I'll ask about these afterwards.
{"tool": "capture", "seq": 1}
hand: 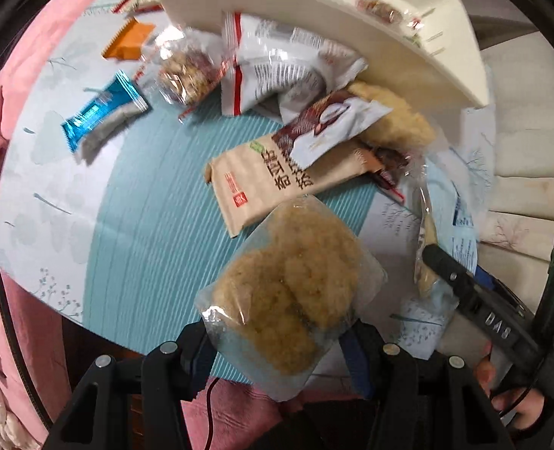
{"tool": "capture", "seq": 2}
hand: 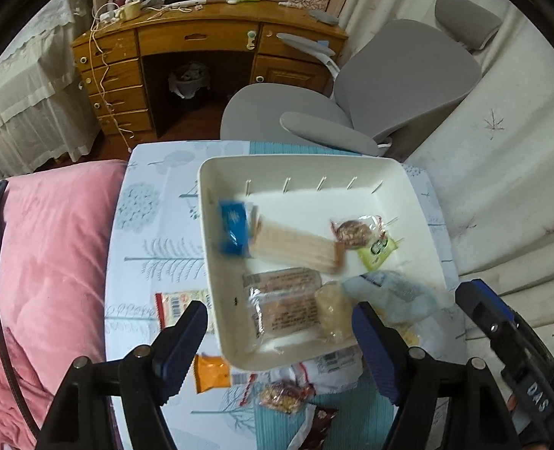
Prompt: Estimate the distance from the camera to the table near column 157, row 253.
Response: about 30.0 centimetres

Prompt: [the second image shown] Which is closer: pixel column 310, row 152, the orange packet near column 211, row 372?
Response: the orange packet near column 211, row 372

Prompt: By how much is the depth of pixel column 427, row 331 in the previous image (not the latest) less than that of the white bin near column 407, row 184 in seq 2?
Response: 8.7 centimetres

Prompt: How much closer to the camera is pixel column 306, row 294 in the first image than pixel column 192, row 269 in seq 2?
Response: 21.8 centimetres

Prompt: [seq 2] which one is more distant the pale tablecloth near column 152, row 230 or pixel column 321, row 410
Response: the pale tablecloth near column 152, row 230

